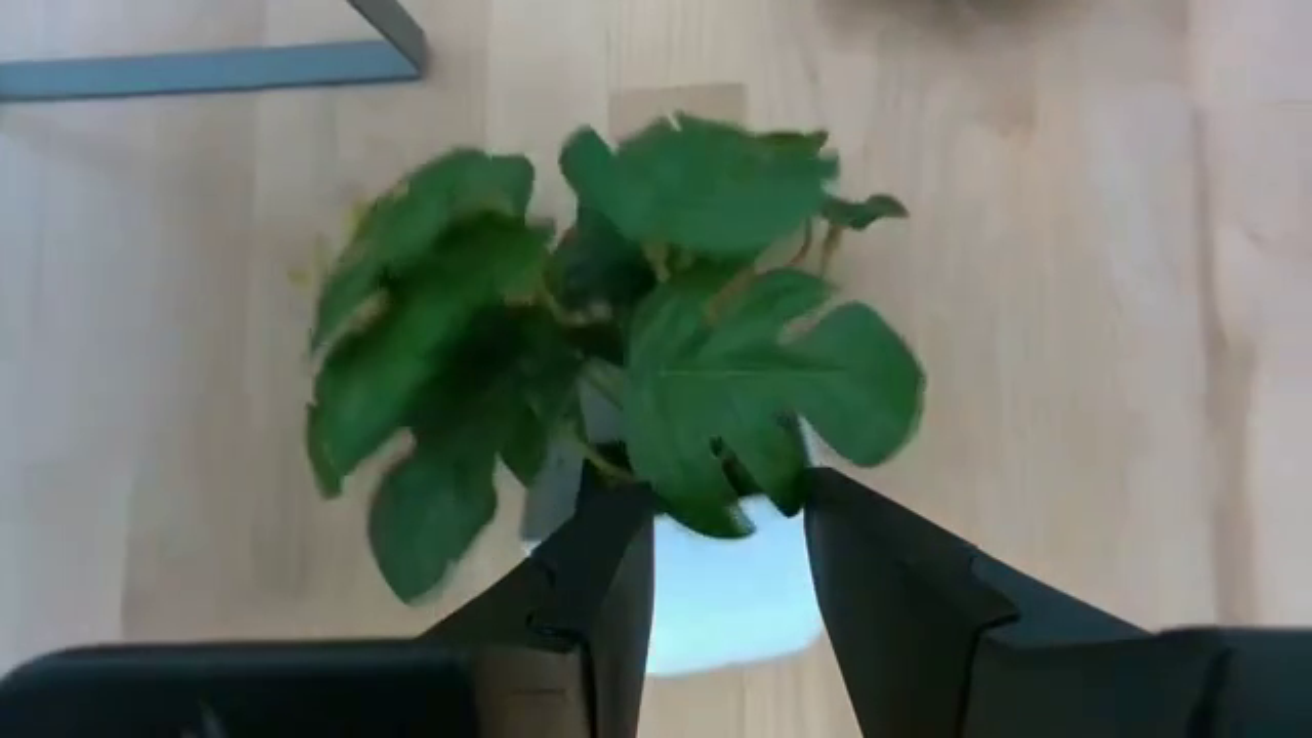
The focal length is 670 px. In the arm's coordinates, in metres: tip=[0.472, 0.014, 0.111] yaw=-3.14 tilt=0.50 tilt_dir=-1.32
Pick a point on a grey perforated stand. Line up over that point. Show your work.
Grey perforated stand: at (384, 60)
Where the gripper would land: (722, 491)
Error right in the picture ~ -0.132 m
Error up in the picture ~ 0.158 m
Picture right, in the arm's axes = (cos(yaw), sin(yaw)) = (cos(-3.14), sin(-3.14)) = (-1.000, -0.002)
Picture up, in the arm's axes = (-sin(yaw), cos(yaw)) = (0.002, -1.000)
Move = error right * picture right + error up * picture up = -0.132 * (-1.000, -0.002) + 0.158 * (0.002, -1.000) = (0.132, -0.158) m
Target = tip + move = (0.472, 0.014) + (0.132, -0.158) = (0.604, -0.144) m
Distance to move = sqrt(0.132**2 + (-0.158)**2) = 0.206 m
Lined up before the move (within 0.02 m)? 0.206 >= 0.02, so no
